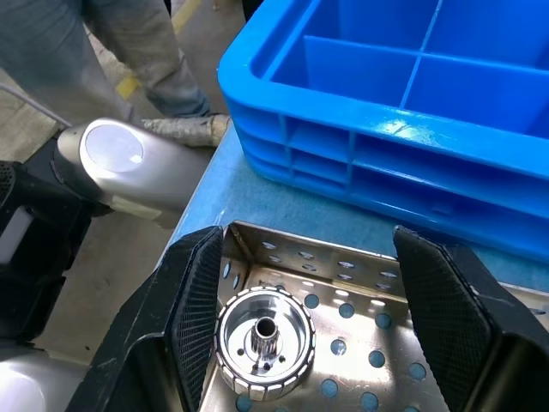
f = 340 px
Depth check: which is nearer the camera, the point at 234,399 or the point at 82,60?
Options: the point at 82,60 | the point at 234,399

the point at 234,399

Which is closer to the camera if you compare the point at 30,57 and the point at 310,299?
Options: the point at 30,57 | the point at 310,299

the point at 310,299

Which is the closer of the two, the point at 43,27 or the point at 186,262?
Options: the point at 43,27 | the point at 186,262

the point at 186,262

Along the viewing direction, how far away is the point at 389,360?
Options: 7.1 cm | 13.3 cm | 24.8 cm

13.3 cm

